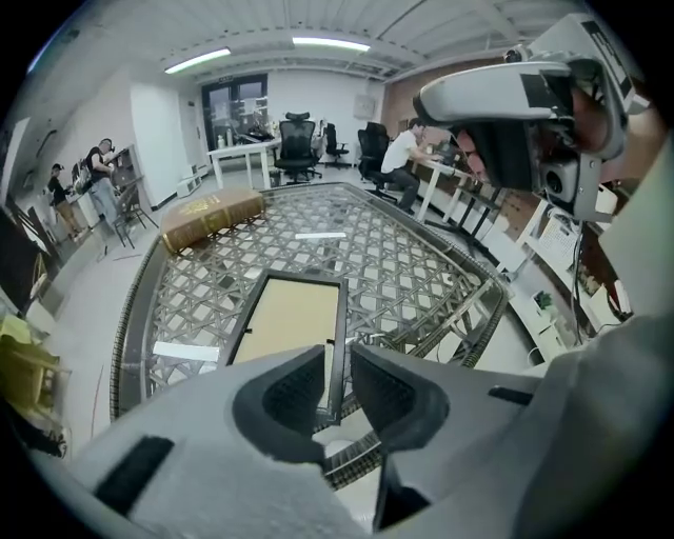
What's the 3D distance the brown book seen at x=212, y=217 to the spot at x=240, y=242? Round it. Say it as you would aloud.
Three inches.
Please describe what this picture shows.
A wide-angle view from a gripper shows a glass-topped woven table holding a thick brown book and a dark frame with a tan panel, in an office with desks, chairs and several people in the background.
How far is the spot at x=457, y=324 from where the picture was taken? Round it. Say it as you would aloud.
Seven inches.
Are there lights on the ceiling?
Yes, there are.
Could you estimate how far the spot at x=392, y=197 is from the camera? Round it. Say it as you would aloud.
Eighty inches.
Say the depth of the brown book seen at x=212, y=217. Round it. Say it as you would aloud.
Ten inches.
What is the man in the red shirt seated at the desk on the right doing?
His shirt is white; he is sitting at the desk.
